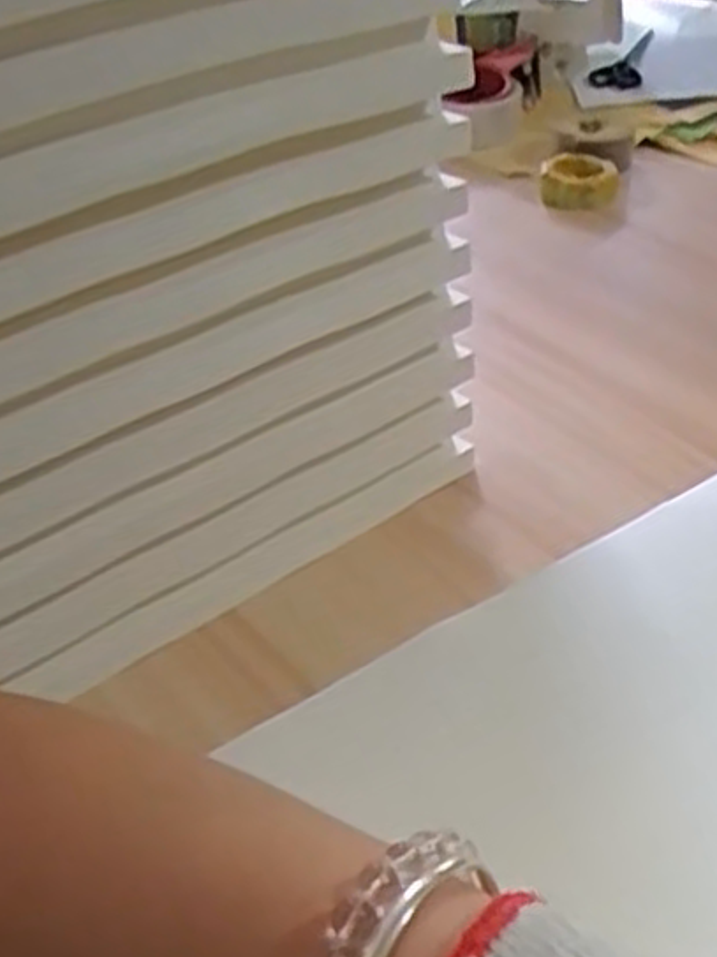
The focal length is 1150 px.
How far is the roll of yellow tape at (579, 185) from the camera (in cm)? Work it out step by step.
Edge pixels: (538, 182), (620, 182)
Actual size ≈ 7.0 cm
Size in the image = 620 - 538 = 82 px
Distance from the camera = focal length × actual size / size in the image = 1150 × 7.0 / 82 = 98.2 cm
